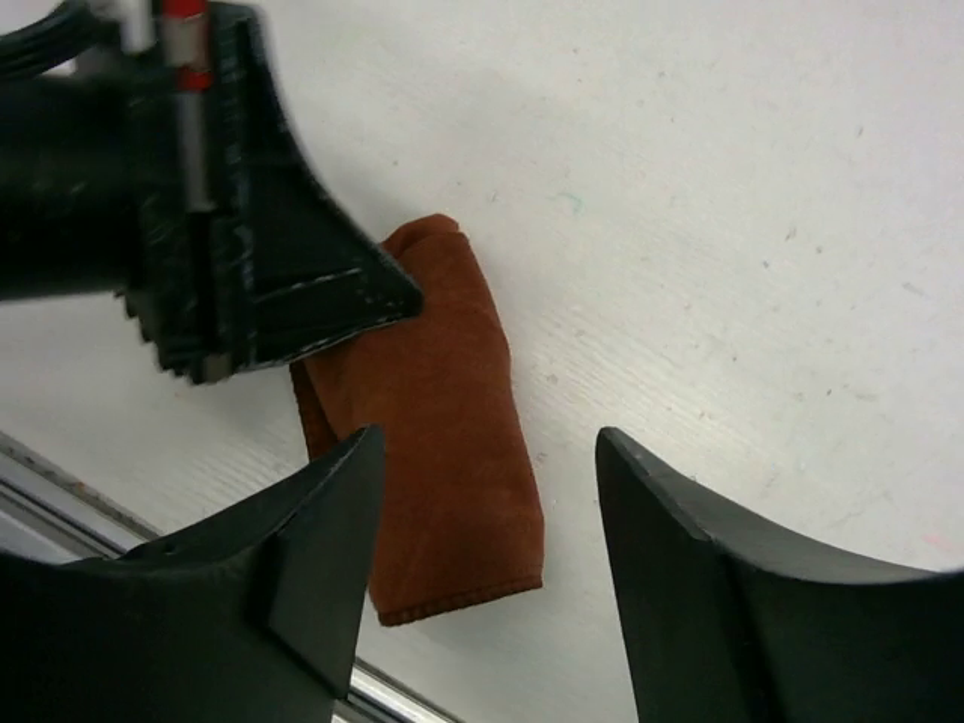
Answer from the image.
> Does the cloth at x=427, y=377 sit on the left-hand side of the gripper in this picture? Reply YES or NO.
YES.
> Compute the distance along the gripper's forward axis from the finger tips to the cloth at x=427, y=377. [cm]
5.6 centimetres from the fingertips.
